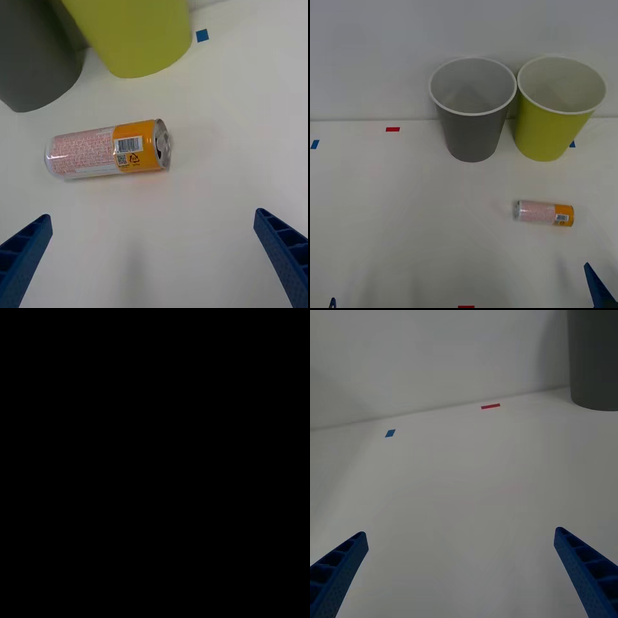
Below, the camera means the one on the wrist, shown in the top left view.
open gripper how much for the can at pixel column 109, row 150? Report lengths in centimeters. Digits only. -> 5.1
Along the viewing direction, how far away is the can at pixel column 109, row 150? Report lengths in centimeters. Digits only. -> 28.3
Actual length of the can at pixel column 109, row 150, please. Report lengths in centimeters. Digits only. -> 13.9
